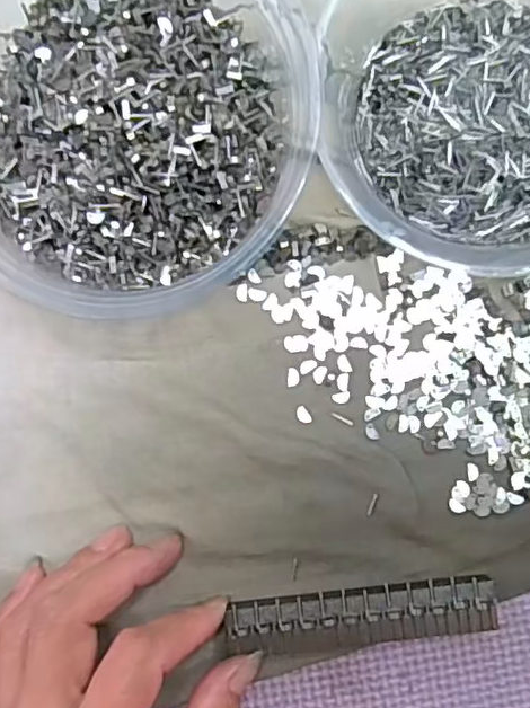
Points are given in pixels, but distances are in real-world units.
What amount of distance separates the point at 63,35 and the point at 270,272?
4.21 inches

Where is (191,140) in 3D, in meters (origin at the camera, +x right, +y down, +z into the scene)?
(-0.024, -0.071, 0.226)

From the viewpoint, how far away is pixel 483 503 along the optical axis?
242 millimetres

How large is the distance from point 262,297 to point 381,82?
0.089 m

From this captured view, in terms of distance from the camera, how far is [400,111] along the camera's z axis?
24.5 centimetres

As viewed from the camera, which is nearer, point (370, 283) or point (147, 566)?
point (147, 566)

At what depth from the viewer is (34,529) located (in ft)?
0.818

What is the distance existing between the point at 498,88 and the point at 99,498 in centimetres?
20.9

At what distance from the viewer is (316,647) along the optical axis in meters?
0.235

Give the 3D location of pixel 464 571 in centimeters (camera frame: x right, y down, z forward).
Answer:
(7.3, 8.0, 24.0)

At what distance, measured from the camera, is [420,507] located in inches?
9.58

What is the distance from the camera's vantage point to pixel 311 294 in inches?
10.00

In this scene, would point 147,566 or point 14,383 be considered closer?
point 147,566

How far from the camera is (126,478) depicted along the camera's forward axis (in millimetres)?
249

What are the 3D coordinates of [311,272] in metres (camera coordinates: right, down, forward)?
(0.018, -0.031, 0.255)

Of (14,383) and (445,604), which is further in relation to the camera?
(14,383)

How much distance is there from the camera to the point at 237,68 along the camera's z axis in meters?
0.238

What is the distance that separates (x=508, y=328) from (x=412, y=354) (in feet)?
0.121

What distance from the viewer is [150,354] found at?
254mm

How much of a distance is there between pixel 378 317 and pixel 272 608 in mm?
114

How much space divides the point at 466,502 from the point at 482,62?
15.9 cm
